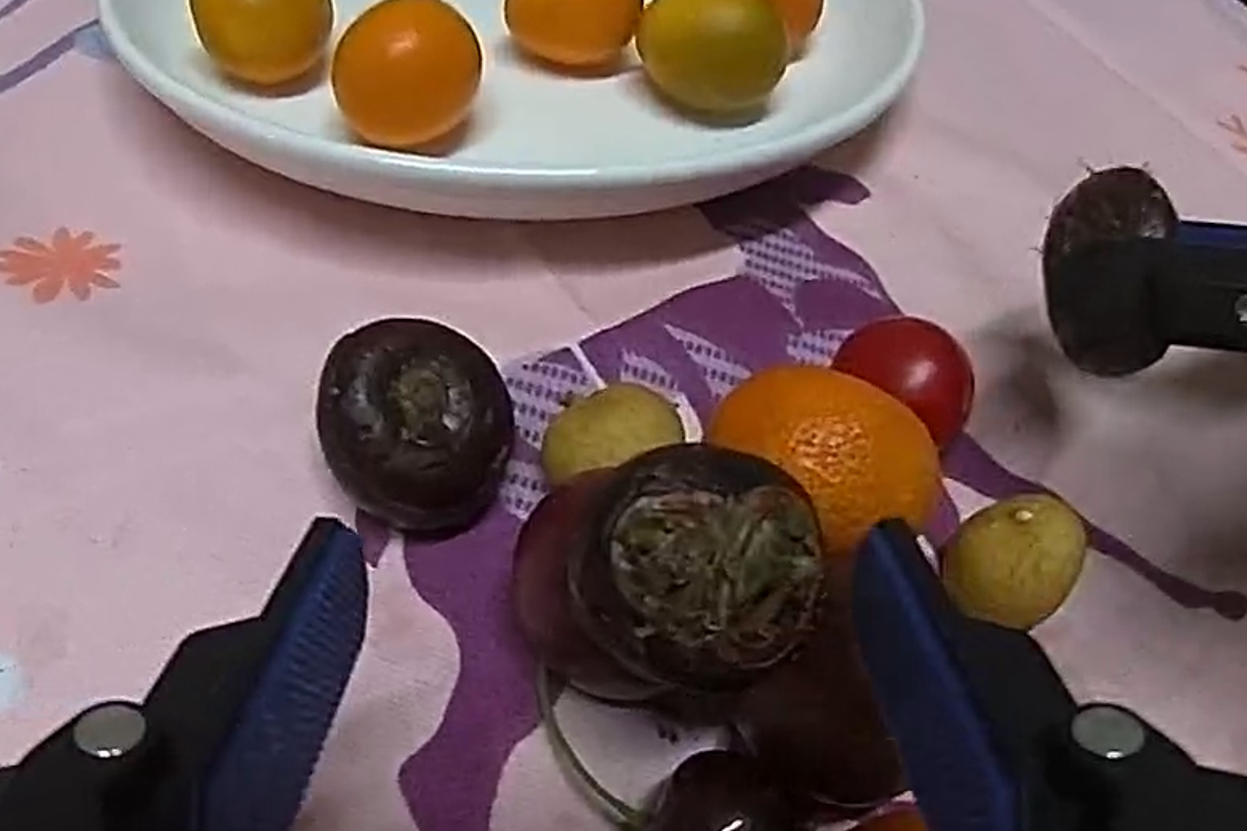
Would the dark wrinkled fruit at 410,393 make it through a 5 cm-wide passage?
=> Yes.
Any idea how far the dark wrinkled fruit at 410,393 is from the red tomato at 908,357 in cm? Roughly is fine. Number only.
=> 10
